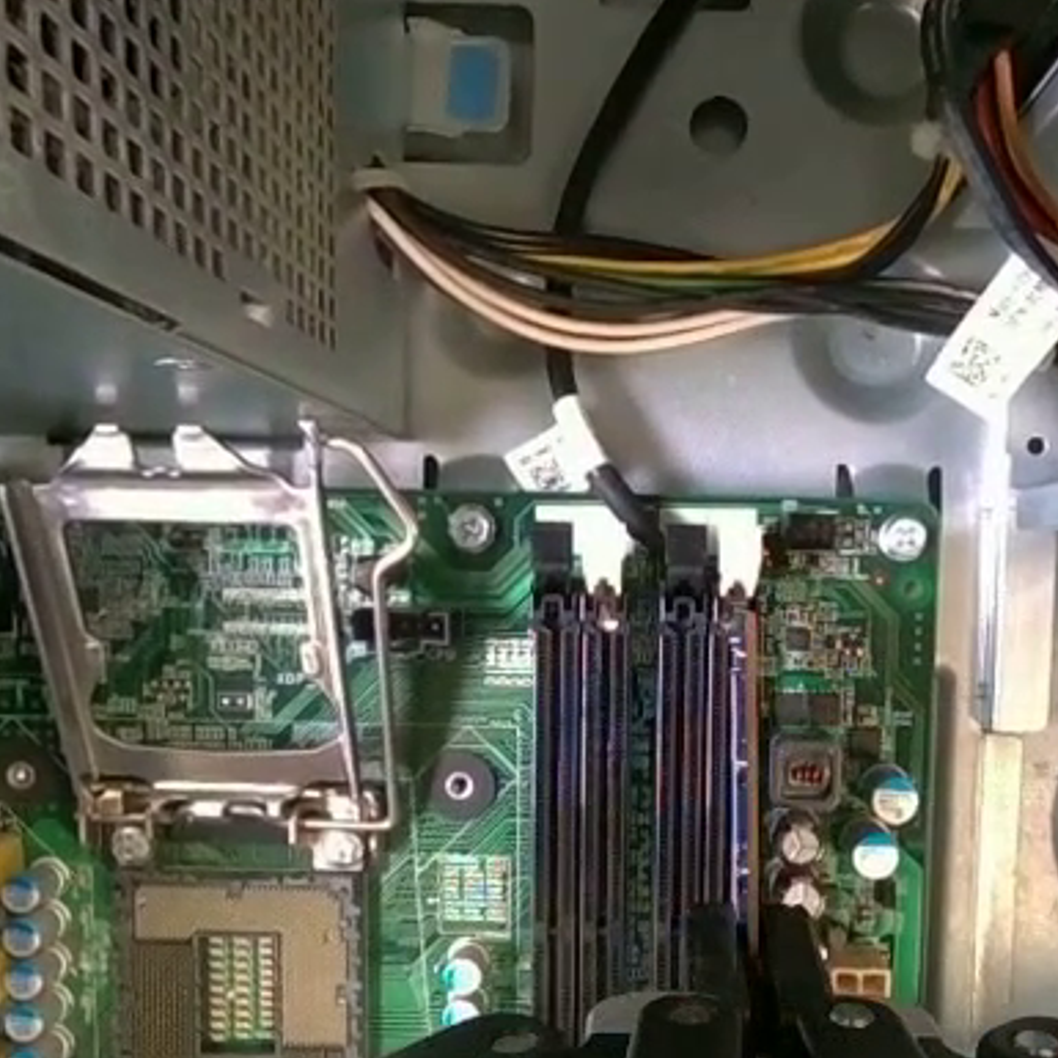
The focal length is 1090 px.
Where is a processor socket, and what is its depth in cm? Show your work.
Location: (232, 1001)
Edges: (116, 992), (358, 992)
Span in pixels = 358 - 116 = 242 px
Actual span ≈ 4.2 cm
Distance from the camera = focal length * actual span / span in pixels = 1090 * 4.2 / 242 = 18.9 cm
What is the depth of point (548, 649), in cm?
17.5
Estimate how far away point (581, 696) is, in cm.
17.4
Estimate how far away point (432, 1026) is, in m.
0.188
